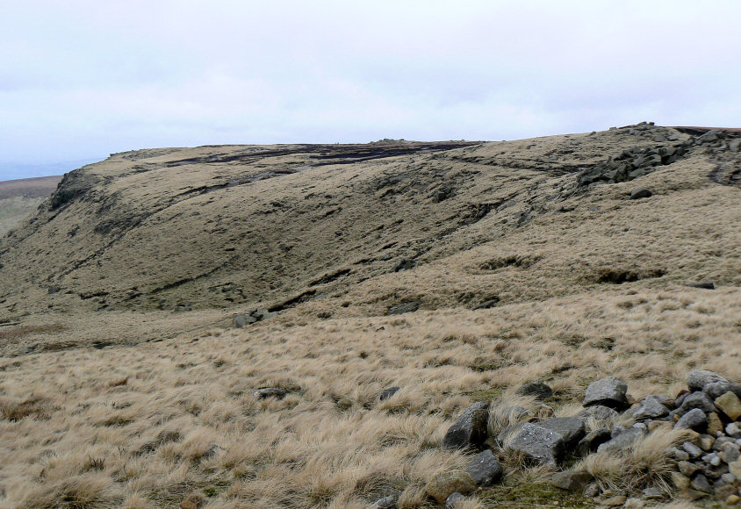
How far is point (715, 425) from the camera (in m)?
4.68
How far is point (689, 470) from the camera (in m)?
4.23
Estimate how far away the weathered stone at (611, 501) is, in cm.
428.9
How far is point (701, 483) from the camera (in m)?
4.10
